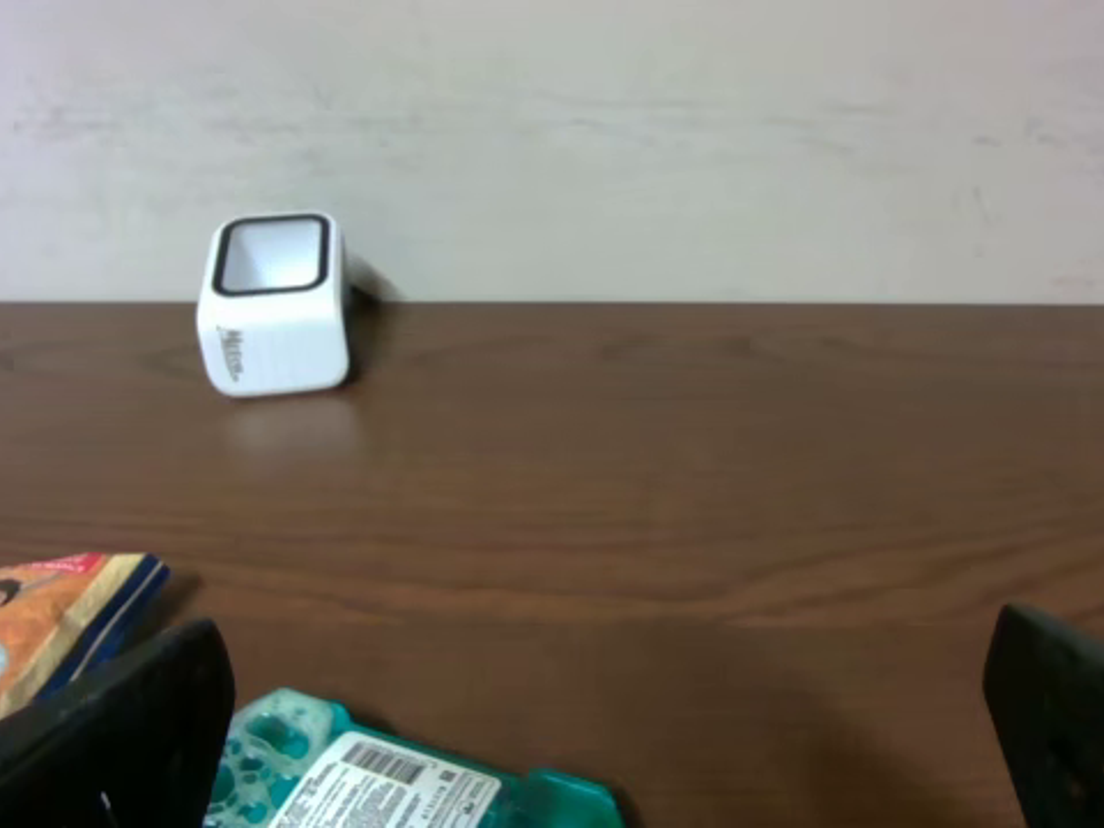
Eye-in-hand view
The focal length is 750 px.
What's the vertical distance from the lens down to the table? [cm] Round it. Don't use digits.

Twenty-four centimetres.

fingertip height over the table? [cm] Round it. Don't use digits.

Sixteen centimetres.

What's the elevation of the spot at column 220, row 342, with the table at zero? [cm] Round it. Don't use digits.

Four centimetres.

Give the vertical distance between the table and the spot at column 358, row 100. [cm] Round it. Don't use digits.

Sixteen centimetres.

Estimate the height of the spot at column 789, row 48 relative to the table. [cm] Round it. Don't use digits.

Nineteen centimetres.

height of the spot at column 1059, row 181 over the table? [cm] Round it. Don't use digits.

Nine centimetres.

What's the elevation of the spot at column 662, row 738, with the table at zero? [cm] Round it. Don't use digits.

Zero centimetres.

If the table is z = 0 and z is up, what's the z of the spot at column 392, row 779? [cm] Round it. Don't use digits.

Four centimetres.

